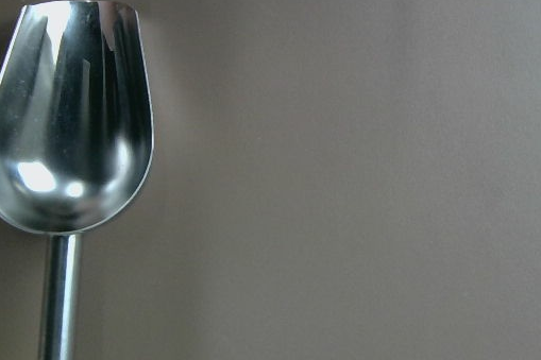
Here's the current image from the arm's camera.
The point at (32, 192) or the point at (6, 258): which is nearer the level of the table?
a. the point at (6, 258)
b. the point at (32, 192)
a.
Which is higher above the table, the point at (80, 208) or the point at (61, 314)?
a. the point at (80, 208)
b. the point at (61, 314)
b.
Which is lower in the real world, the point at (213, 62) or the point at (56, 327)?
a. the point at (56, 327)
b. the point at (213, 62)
b.
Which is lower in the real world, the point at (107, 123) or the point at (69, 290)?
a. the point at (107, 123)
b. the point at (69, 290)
a.
